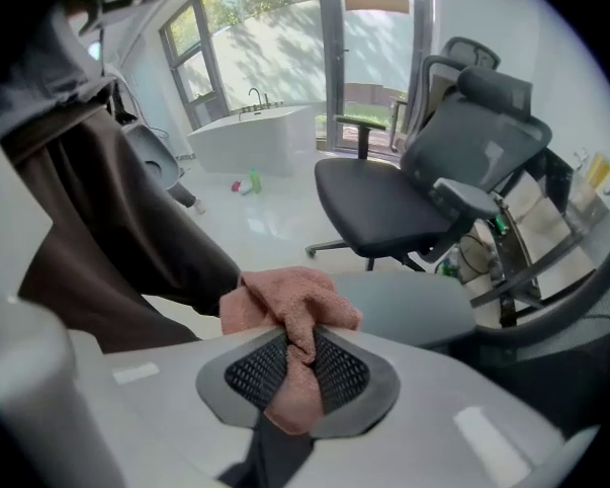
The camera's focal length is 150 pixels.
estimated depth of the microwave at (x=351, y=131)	microwave not visible
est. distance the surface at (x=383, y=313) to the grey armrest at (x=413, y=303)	1.4 inches
